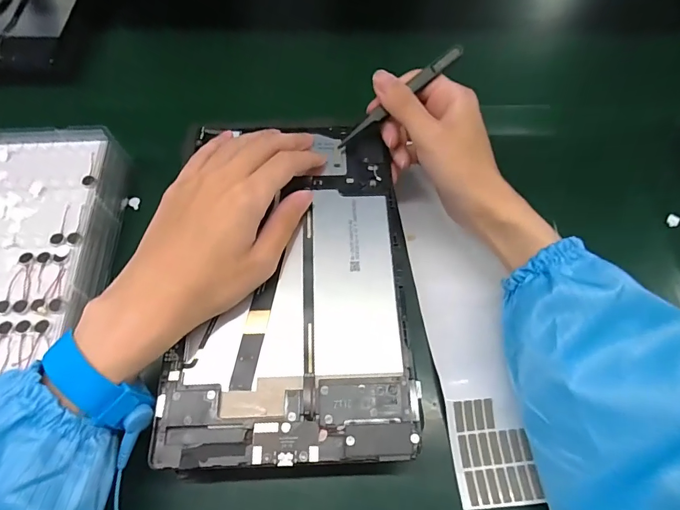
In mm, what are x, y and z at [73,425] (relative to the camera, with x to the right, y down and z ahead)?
(-137, 88, 212)

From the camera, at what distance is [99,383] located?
220 mm

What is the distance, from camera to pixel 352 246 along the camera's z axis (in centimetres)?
28.9

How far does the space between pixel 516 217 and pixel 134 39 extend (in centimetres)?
51.6

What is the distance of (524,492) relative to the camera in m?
0.268

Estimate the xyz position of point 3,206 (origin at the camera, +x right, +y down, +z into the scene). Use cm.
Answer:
(-25.6, -3.7, 31.5)

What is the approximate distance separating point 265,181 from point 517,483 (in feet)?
0.831

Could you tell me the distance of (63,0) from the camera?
0.458m

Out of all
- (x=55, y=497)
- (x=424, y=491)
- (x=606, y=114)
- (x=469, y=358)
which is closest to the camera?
(x=55, y=497)

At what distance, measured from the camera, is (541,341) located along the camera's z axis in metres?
0.248

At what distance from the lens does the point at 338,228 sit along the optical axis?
295mm

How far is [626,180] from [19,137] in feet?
1.770

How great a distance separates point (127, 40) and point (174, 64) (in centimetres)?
6.3

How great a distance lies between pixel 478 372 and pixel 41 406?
26.6cm

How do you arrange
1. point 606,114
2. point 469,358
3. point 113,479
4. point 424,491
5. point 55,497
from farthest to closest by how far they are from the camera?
point 606,114 > point 469,358 > point 424,491 > point 113,479 > point 55,497

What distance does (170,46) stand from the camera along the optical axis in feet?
1.821

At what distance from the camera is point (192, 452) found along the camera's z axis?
23.0 centimetres

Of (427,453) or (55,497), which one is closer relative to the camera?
(55,497)

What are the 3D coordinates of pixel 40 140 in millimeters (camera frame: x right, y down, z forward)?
(-246, -94, 340)

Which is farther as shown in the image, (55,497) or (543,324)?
(543,324)

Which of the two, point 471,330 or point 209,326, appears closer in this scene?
point 209,326

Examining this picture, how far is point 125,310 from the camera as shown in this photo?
23.0cm

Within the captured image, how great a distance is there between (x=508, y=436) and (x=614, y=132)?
31.6 centimetres
